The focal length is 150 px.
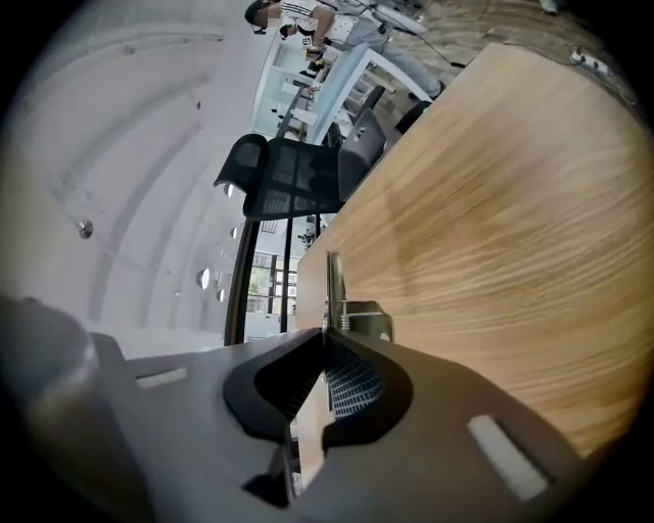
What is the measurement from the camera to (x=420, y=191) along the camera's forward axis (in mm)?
181

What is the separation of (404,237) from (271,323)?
8268 mm

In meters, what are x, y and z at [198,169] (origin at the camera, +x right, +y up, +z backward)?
(-4.368, 2.969, -3.997)

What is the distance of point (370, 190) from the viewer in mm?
283

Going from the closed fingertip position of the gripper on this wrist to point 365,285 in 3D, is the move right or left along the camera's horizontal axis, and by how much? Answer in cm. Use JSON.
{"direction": "right", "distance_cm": 7.4}

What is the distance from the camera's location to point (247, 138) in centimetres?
55.7

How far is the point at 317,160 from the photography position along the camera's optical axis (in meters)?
0.66

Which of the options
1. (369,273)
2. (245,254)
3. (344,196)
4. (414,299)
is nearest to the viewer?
(414,299)

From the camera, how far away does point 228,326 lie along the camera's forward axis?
53.3 centimetres

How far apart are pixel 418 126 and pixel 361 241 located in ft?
0.74

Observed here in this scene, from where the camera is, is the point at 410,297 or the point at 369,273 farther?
the point at 369,273

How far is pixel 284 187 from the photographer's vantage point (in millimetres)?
568

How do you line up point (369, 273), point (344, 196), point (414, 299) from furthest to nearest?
point (344, 196) → point (369, 273) → point (414, 299)

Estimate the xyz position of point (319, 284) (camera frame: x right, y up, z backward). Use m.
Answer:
(-0.019, -0.082, -0.430)

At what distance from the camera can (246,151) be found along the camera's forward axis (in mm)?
554

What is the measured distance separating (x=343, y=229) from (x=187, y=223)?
605.4 centimetres

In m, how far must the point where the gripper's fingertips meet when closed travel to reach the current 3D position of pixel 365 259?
0.18

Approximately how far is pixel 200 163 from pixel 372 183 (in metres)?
6.53

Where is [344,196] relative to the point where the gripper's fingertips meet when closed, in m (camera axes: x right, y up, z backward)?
(0.074, 0.262, -0.420)

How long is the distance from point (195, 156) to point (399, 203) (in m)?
6.33

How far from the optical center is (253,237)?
28.60 inches

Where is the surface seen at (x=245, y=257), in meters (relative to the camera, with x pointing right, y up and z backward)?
(-0.371, -0.012, -0.668)

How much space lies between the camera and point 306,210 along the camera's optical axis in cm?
54.2

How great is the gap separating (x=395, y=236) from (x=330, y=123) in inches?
39.83
